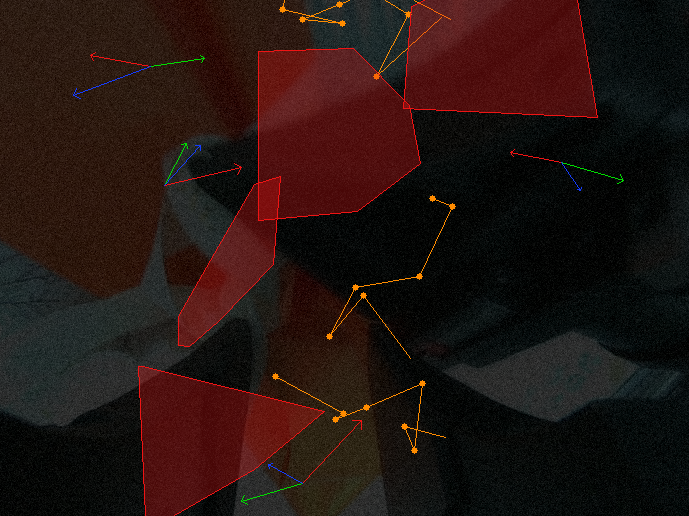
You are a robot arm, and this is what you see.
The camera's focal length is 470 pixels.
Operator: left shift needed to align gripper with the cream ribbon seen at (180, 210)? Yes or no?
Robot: Yes.
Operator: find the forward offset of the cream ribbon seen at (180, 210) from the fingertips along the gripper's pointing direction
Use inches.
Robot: 0.8 inches.
